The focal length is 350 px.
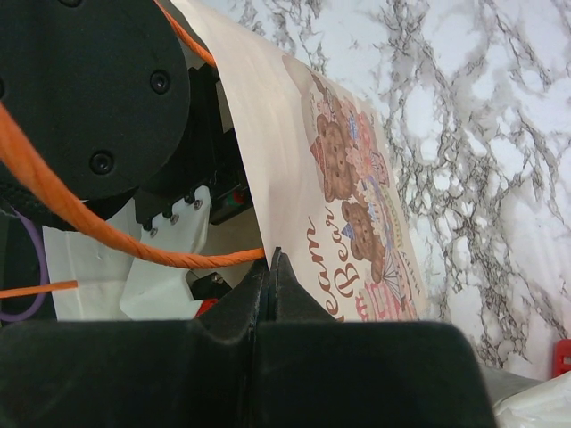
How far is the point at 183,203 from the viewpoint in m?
0.191

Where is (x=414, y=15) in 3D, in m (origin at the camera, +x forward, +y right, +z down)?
(0.495, 0.181, -0.286)

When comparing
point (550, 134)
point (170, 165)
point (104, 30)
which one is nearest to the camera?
point (104, 30)

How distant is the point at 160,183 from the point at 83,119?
105 mm

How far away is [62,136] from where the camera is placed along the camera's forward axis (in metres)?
0.086

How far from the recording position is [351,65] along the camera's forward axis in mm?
472

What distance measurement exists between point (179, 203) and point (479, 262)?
37.2 cm

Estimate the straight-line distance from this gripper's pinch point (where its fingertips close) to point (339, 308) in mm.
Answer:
49

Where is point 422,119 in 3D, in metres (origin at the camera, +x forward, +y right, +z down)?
(0.458, 0.177, -0.127)

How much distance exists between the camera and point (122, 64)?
90 millimetres

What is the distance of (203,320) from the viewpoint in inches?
3.16

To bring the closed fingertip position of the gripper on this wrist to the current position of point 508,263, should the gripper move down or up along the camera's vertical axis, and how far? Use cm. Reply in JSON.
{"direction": "down", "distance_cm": 3.8}

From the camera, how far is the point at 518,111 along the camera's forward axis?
467 mm

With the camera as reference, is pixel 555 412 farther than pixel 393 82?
No

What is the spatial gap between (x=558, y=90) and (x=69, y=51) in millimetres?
595

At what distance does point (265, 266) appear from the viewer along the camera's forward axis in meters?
0.127

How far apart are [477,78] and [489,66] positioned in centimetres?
2.8

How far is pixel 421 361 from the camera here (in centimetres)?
3.1

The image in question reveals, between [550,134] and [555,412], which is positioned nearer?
[555,412]

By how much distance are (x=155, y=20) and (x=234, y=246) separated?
126mm

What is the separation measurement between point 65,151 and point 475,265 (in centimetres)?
43.9

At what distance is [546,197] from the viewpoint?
1.444 ft

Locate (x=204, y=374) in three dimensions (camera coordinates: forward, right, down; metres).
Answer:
(0.042, -0.010, 0.019)

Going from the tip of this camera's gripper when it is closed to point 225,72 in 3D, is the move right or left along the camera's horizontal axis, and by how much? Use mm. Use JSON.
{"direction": "left", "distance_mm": 19}

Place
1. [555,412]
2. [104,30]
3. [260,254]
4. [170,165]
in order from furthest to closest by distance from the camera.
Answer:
[555,412], [170,165], [260,254], [104,30]

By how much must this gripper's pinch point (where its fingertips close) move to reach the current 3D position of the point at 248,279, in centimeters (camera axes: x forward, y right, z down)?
(-3.9, -0.6, 0.0)

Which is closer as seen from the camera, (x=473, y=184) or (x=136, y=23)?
(x=136, y=23)
